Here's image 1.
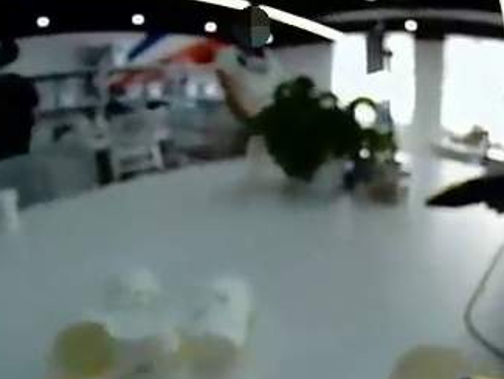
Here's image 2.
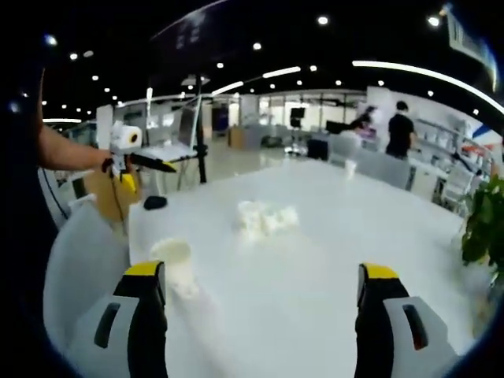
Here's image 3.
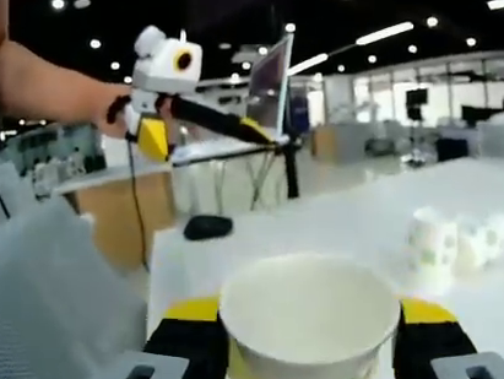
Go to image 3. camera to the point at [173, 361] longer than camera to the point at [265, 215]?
no
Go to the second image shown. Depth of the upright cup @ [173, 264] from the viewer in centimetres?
19.9 centimeters
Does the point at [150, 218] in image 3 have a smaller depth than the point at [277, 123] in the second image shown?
yes
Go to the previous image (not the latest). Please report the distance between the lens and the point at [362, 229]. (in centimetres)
42.7 centimeters
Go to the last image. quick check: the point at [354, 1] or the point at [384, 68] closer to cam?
the point at [354, 1]
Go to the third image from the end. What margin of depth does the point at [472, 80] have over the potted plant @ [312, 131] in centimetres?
342.8 centimeters
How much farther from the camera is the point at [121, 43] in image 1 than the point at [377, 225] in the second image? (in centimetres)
430.3 centimeters
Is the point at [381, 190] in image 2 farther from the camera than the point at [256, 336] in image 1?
yes
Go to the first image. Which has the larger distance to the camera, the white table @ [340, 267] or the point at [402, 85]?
the point at [402, 85]
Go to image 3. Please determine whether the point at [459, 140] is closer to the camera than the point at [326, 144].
yes
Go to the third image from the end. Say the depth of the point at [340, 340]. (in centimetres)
31.5 centimeters
